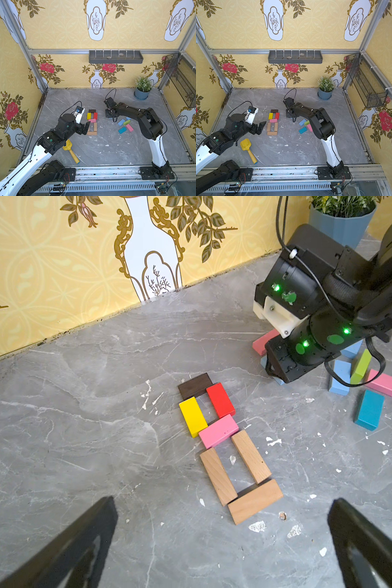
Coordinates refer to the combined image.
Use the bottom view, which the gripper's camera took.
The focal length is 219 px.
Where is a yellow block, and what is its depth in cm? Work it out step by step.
Pixel: (192, 417)
Endpoints: (186, 400), (199, 431)
Apparent size = sqrt((199 - 186)^2 + (431 - 400)^2) = 34 px
Physical size: about 5.7 cm
Distance from the camera = focal length * physical size / apparent size = 219 * 5.7 / 34 = 36.7 cm
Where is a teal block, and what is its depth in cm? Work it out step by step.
Pixel: (369, 409)
Endpoints: (364, 427), (372, 391)
Apparent size = sqrt((372 - 364)^2 + (427 - 391)^2) = 37 px
Physical size: about 6.3 cm
Distance from the camera = focal length * physical size / apparent size = 219 * 6.3 / 37 = 37.3 cm
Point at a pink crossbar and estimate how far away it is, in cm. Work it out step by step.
Pixel: (218, 431)
Endpoints: (202, 442), (235, 421)
Apparent size = sqrt((235 - 202)^2 + (442 - 421)^2) = 39 px
Physical size: about 6.0 cm
Distance from the camera = focal length * physical size / apparent size = 219 * 6.0 / 39 = 33.7 cm
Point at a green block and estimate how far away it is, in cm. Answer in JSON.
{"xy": [360, 367], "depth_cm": 37.6}
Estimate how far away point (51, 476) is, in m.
0.346
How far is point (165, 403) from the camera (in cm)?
40.0
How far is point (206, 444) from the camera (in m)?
0.341
